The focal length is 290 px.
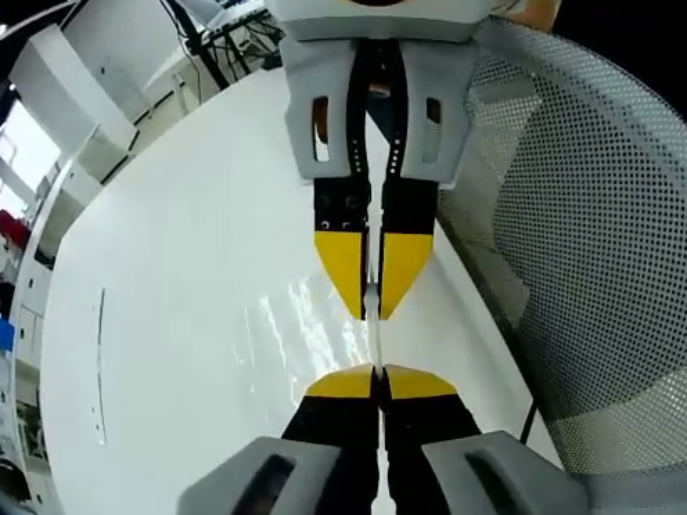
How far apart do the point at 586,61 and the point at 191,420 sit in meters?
0.461

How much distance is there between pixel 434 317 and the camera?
22.1cm

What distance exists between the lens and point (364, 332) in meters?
0.237

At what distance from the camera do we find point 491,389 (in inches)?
7.13

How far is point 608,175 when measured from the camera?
0.119 m

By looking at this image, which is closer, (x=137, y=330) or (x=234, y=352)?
(x=234, y=352)

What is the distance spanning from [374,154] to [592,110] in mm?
240

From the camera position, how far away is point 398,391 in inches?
3.52

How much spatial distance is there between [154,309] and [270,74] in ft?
1.779

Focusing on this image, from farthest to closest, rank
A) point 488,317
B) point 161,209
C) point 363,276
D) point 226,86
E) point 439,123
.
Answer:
1. point 226,86
2. point 161,209
3. point 488,317
4. point 363,276
5. point 439,123

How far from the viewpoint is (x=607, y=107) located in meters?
0.101

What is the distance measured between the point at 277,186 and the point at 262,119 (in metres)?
0.187

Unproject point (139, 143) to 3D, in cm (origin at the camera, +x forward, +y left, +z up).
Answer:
(295.0, 275.4, 139.3)

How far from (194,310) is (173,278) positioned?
0.247ft

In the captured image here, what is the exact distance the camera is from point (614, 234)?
0.411 feet

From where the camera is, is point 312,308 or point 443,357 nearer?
point 443,357

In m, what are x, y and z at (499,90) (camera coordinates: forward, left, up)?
(0.174, -0.117, 0.127)

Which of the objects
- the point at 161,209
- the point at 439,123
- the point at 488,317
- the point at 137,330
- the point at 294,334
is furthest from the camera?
the point at 161,209

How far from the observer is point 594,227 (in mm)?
140

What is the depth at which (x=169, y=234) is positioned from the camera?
1.338 ft

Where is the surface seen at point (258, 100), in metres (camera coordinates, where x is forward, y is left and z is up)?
(0.506, 0.178, 0.306)

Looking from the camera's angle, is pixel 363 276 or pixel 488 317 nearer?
pixel 363 276

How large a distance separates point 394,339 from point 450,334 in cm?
4.5
